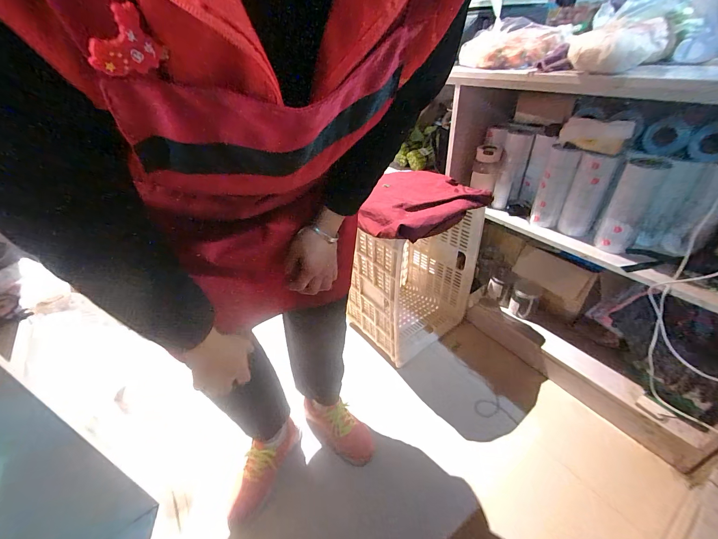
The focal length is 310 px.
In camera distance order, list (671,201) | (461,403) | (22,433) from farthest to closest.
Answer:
(461,403)
(671,201)
(22,433)

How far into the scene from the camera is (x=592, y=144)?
2.452 feet

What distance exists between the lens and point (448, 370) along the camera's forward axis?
101.3 centimetres

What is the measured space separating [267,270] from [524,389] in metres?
0.855

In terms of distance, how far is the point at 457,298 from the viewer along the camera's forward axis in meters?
1.146

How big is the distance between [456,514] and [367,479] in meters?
0.221

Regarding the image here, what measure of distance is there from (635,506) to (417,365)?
0.569m

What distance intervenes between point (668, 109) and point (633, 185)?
0.164 m

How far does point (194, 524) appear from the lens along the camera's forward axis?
2.328 ft

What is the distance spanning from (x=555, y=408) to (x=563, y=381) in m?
0.079

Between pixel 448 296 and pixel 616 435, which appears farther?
pixel 448 296

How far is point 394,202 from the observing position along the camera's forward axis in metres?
0.818

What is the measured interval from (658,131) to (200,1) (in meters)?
0.959

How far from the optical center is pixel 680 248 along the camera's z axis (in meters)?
0.638

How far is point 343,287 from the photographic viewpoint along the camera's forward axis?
625mm

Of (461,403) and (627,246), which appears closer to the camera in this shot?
(627,246)

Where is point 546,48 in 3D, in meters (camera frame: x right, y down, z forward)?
(0.442, -0.520, 0.733)

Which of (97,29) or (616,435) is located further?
(616,435)

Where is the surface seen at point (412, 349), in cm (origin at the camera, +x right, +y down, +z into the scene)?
(18.4, 27.6, 107.7)

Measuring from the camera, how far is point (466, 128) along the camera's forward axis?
38.03 inches

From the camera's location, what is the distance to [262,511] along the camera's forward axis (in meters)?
0.737

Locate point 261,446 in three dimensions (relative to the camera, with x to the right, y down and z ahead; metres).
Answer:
(-0.238, 0.429, 0.759)

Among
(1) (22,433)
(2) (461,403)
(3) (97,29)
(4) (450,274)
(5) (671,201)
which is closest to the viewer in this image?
(3) (97,29)
